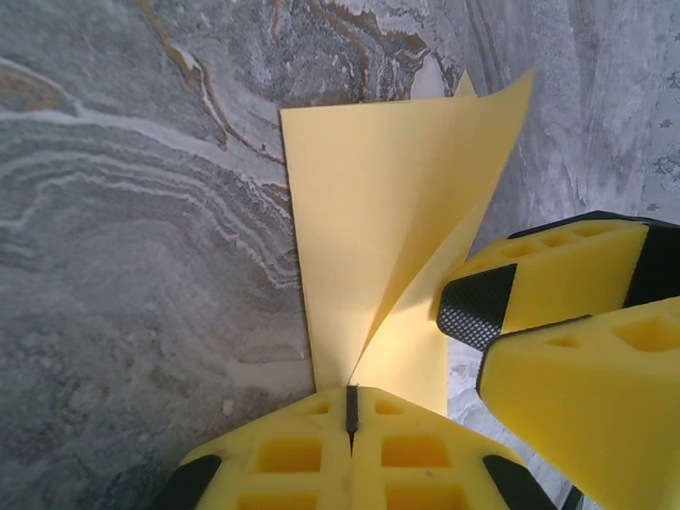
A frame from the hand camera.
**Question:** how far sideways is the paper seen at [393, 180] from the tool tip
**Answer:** Right by 10 millimeters

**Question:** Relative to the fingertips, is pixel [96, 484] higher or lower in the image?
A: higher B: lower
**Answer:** B: lower

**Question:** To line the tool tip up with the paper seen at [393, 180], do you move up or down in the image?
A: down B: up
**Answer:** B: up

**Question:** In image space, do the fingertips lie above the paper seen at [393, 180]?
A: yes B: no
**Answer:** B: no

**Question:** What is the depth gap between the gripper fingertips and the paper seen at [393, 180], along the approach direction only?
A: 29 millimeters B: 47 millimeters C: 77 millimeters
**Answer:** A: 29 millimeters

